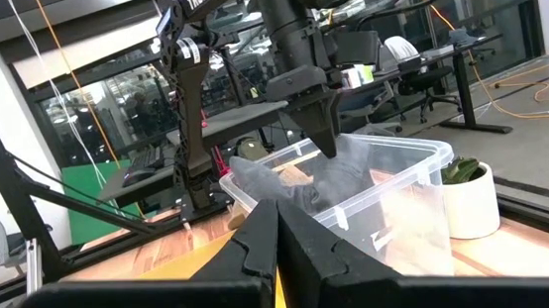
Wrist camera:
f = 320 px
The left/right displacement of the plant located at (466, 195) relative to the tool tip is 24.6 cm right.
Measured along the approach axis, the fingertips are short of the plant located at (466, 195) by 23.8 cm.
